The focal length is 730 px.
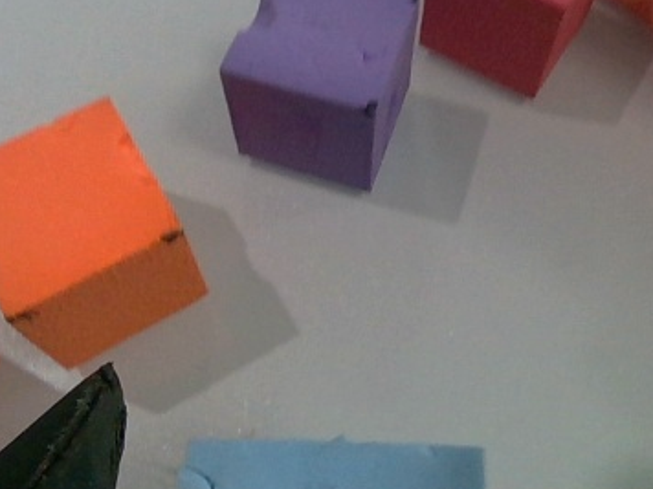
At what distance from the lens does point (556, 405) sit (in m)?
0.270

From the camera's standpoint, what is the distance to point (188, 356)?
0.913 feet

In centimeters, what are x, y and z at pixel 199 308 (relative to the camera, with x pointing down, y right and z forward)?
(2.5, -4.9, 28.6)

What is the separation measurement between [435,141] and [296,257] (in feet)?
0.268

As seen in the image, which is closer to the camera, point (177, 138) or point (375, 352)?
point (375, 352)

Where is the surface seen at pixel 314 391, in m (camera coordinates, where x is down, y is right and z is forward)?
(0.054, -0.004, 0.273)

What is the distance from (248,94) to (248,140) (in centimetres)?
3.3

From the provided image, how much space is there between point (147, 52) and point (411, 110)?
4.95 inches

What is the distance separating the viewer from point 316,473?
144 millimetres

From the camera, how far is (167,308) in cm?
27.5

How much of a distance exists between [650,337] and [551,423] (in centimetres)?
5.4

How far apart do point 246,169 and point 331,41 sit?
0.072m

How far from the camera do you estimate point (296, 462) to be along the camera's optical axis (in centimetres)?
14.5

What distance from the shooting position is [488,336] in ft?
0.926

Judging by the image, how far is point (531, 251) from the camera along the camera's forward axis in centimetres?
29.7

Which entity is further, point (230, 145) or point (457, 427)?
point (230, 145)

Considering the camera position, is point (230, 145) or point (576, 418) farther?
point (230, 145)

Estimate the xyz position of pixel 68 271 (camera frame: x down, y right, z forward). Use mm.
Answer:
(8, -78, 224)

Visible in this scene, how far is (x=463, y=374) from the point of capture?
0.276 meters

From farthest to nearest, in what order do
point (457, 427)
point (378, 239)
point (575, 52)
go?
1. point (575, 52)
2. point (378, 239)
3. point (457, 427)

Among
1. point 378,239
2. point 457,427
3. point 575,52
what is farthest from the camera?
point 575,52

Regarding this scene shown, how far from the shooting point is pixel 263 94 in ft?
0.865

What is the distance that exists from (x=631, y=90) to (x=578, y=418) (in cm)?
15.6
